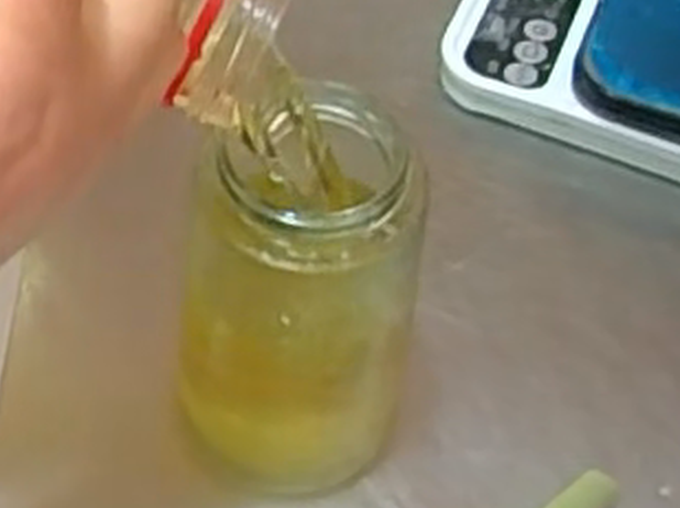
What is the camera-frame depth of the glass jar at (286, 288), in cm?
37.5
